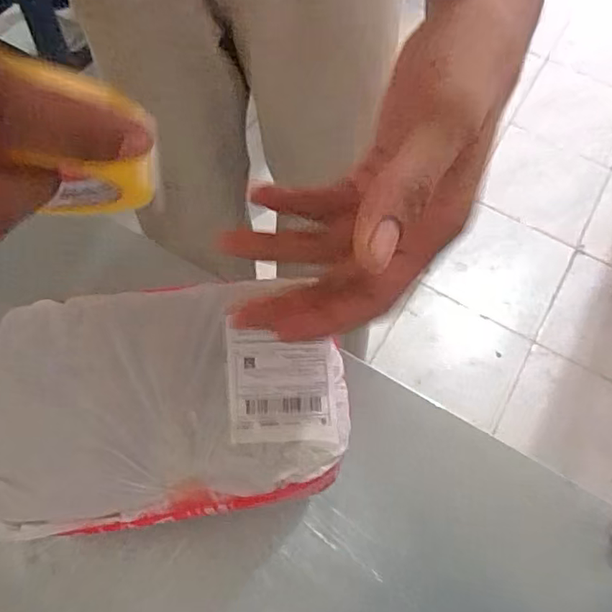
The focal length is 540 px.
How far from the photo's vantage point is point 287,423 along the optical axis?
0.270 metres

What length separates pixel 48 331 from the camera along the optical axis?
29.6 cm

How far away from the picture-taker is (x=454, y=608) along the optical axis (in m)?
0.315

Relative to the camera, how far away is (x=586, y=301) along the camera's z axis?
50.91 inches

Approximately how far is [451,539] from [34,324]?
0.283 m

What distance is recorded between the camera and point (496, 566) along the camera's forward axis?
322 mm

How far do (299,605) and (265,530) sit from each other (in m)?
0.047

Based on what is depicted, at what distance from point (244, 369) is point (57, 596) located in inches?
7.05

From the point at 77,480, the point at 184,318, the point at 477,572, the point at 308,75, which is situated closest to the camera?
the point at 77,480

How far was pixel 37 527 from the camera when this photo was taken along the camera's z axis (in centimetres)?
26.0

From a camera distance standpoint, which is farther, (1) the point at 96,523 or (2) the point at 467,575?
(2) the point at 467,575

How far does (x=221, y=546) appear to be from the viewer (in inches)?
12.46

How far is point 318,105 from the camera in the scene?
0.530m

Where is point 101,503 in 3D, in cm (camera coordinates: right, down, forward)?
(-10.5, 10.1, 26.3)

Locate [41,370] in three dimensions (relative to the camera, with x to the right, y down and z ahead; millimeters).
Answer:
(-147, 37, 288)

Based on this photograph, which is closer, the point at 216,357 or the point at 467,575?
the point at 216,357

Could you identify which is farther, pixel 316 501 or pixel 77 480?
pixel 316 501

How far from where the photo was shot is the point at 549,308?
51.21 inches

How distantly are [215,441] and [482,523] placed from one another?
0.601 feet

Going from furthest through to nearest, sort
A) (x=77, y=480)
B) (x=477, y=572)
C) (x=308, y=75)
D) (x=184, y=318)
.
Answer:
1. (x=308, y=75)
2. (x=477, y=572)
3. (x=184, y=318)
4. (x=77, y=480)

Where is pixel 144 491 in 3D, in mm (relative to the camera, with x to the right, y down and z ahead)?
(-84, 96, 266)

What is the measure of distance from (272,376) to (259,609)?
146 mm
